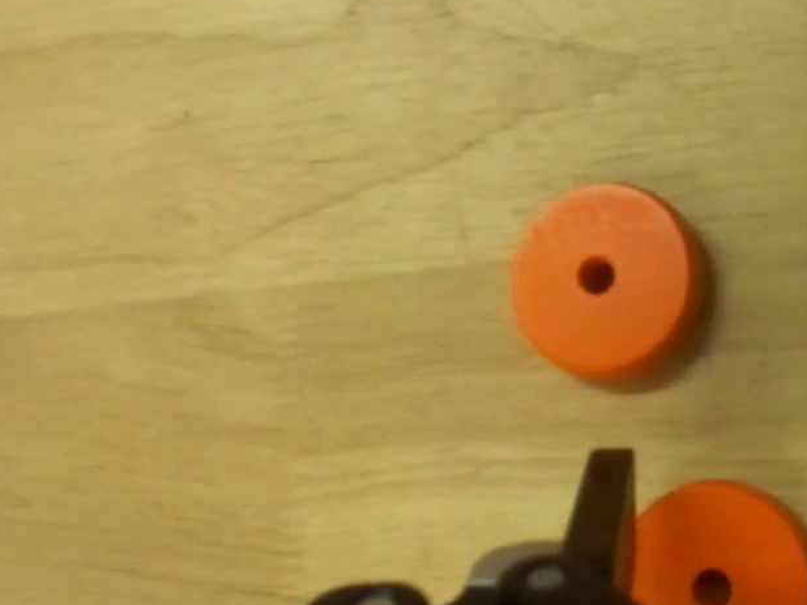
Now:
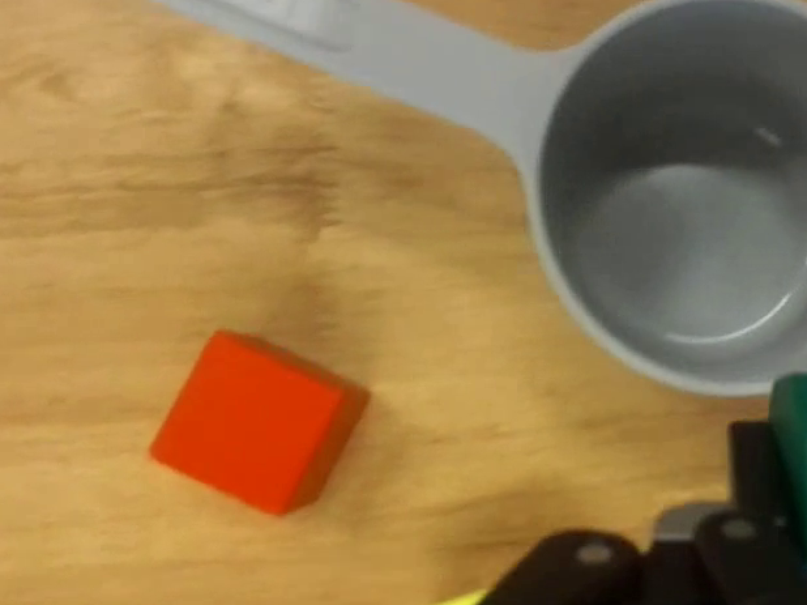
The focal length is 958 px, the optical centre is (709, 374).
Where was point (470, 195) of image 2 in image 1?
out of view
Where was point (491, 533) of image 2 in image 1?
out of view
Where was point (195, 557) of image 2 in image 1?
out of view
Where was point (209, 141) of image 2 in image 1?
out of view
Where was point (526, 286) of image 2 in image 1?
out of view
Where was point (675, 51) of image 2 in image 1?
out of view
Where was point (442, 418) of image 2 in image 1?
out of view
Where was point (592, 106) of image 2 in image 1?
out of view
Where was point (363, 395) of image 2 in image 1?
out of view
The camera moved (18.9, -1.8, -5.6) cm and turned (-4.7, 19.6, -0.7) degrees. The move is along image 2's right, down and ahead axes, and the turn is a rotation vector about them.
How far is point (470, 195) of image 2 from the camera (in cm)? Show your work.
Same point in image 1: out of view, so can't triangulate
Depth ≈ 25.3 cm
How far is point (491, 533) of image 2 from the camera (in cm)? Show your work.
Same point in image 1: out of view, so can't triangulate
Depth ≈ 25.2 cm
